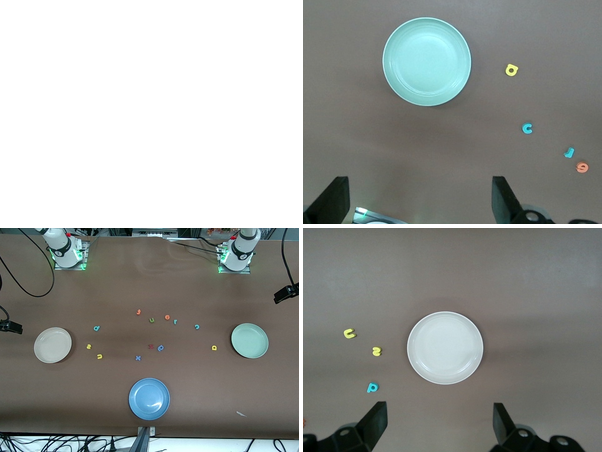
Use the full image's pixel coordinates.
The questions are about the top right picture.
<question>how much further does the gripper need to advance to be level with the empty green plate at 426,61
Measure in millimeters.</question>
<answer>Around 401 millimeters.</answer>
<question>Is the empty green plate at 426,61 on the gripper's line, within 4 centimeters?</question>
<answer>No.</answer>
